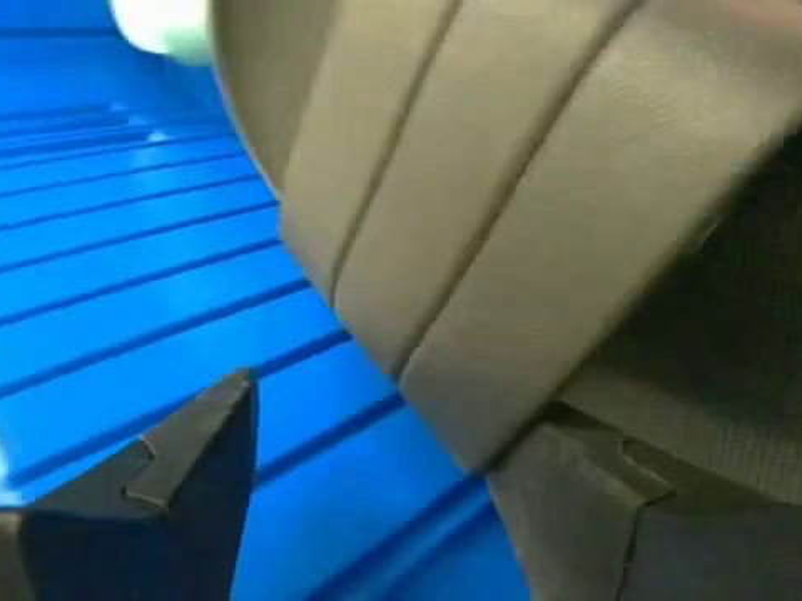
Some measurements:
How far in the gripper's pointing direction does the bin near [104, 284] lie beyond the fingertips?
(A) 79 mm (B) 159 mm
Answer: A
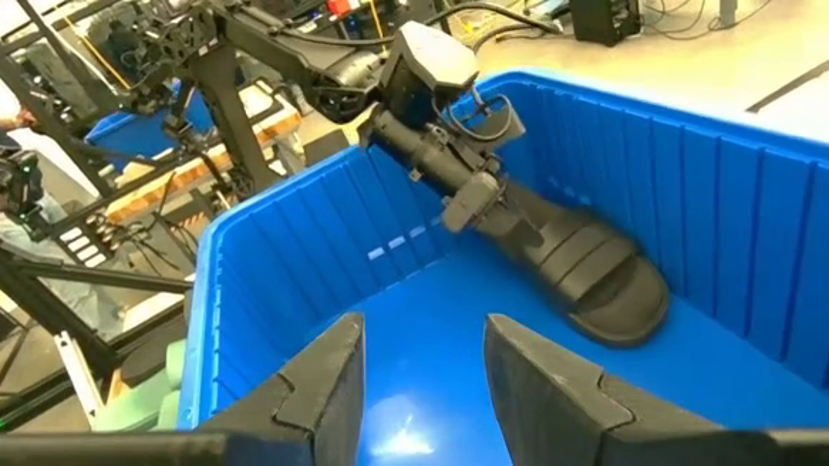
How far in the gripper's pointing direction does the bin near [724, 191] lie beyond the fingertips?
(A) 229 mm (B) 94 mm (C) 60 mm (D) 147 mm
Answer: A
